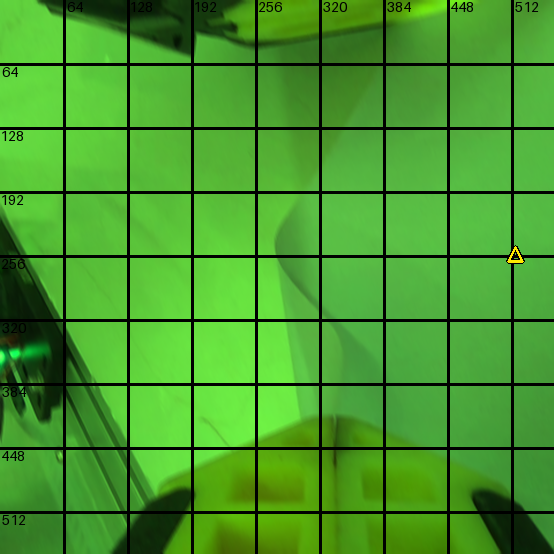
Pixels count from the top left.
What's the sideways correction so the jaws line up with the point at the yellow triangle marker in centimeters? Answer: Right: 3.7 cm
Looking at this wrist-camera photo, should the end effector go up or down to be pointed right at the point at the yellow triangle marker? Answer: Up
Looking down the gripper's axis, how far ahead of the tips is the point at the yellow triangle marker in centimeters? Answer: 1.6 cm
